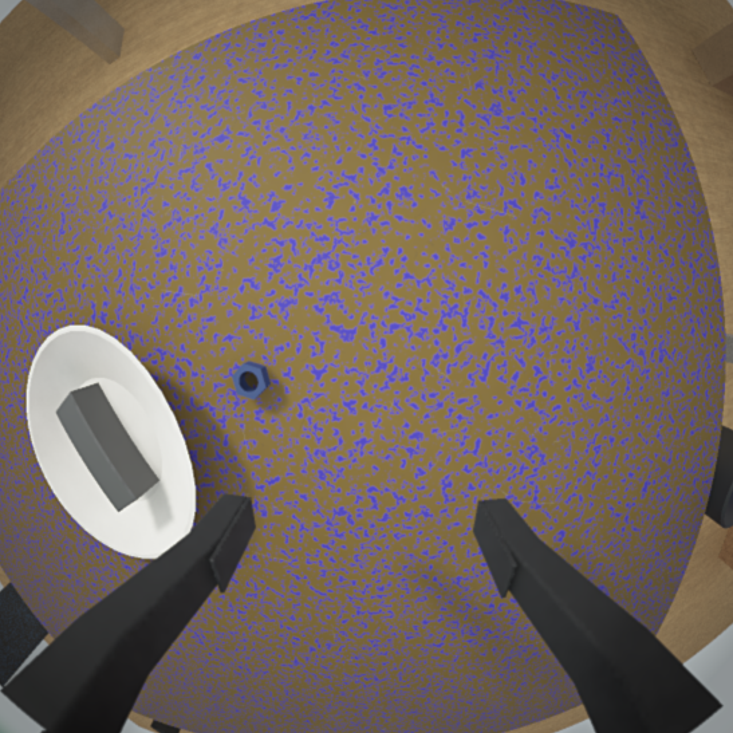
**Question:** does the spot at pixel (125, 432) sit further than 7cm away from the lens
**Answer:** yes

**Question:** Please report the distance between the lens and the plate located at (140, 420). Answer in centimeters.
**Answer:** 16.8

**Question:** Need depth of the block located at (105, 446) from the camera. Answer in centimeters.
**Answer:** 14.6

